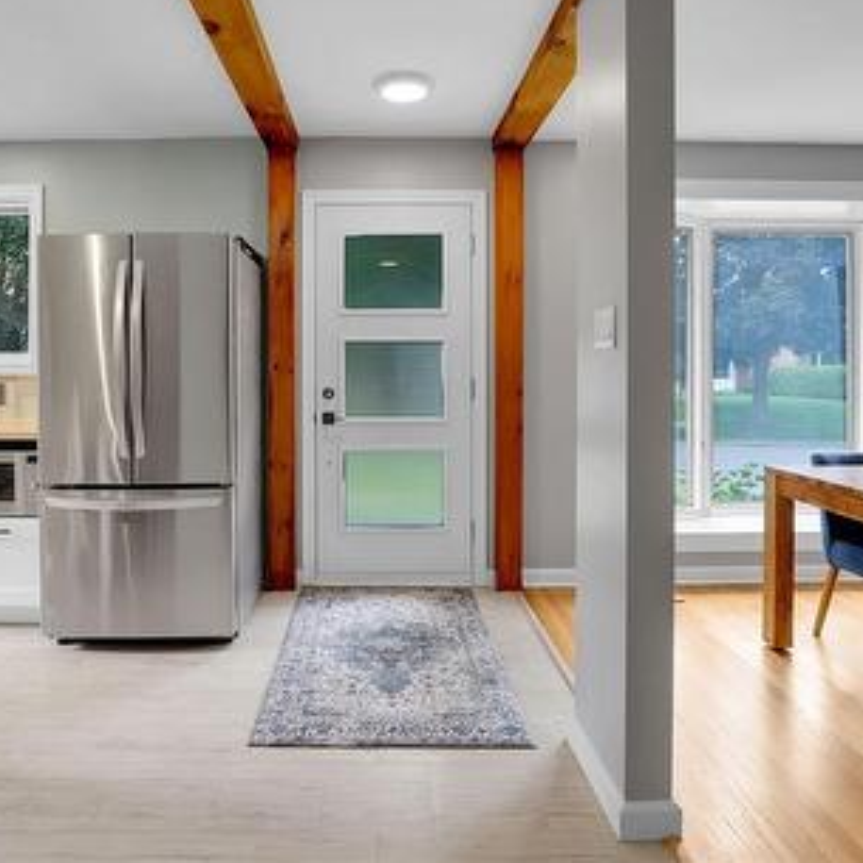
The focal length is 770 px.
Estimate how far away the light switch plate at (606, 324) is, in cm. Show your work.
Endpoints: (606, 306), (606, 349)
Actual size ≈ 11.7 cm
Size in the image = 349 - 306 = 43 px
Depth = focal length × actual size / size in the image = 770 × 11.7 / 43 = 209.5 cm
